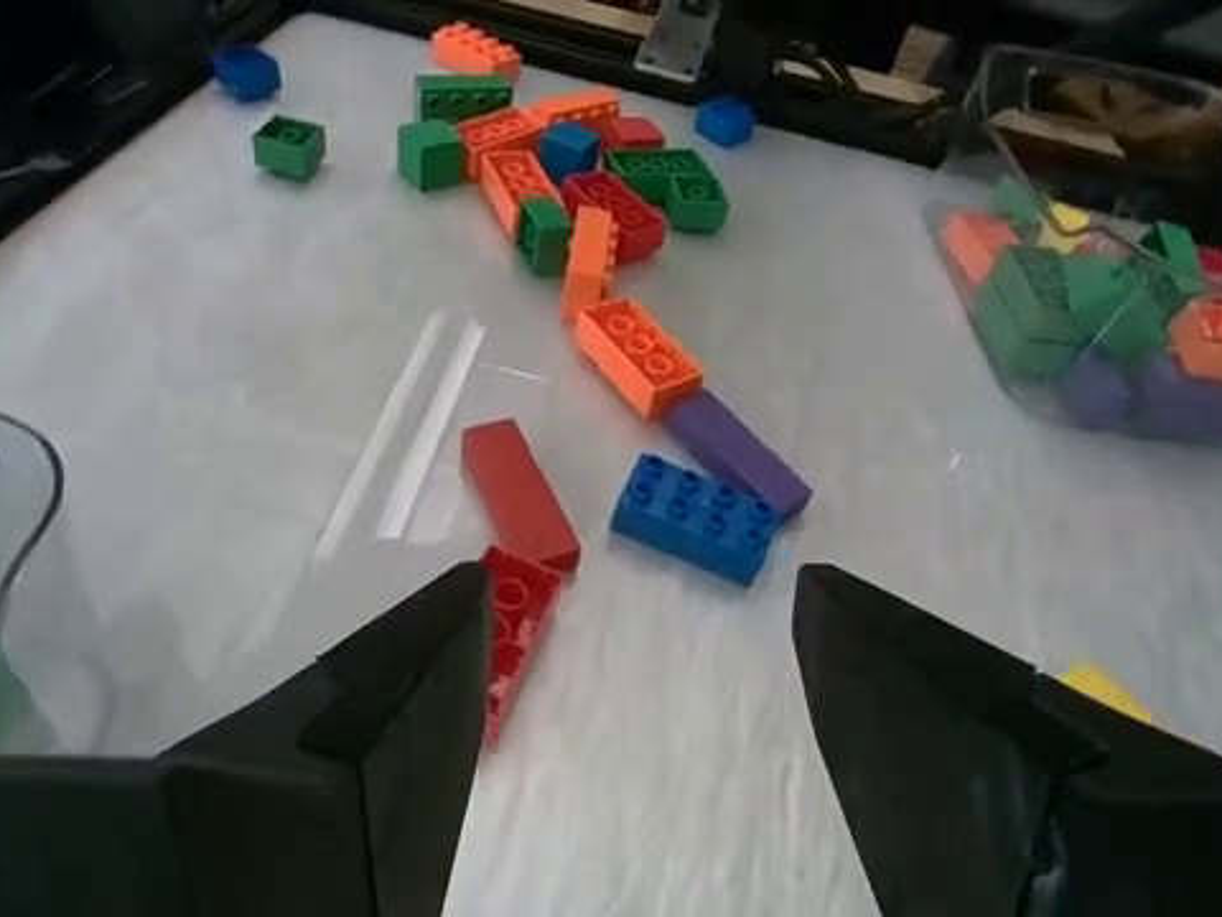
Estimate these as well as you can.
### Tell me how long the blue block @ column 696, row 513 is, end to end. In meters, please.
Roughly 0.063 m at its longest.

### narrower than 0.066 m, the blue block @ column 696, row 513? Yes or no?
yes

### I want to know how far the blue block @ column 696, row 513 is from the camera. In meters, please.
Around 0.342 m.

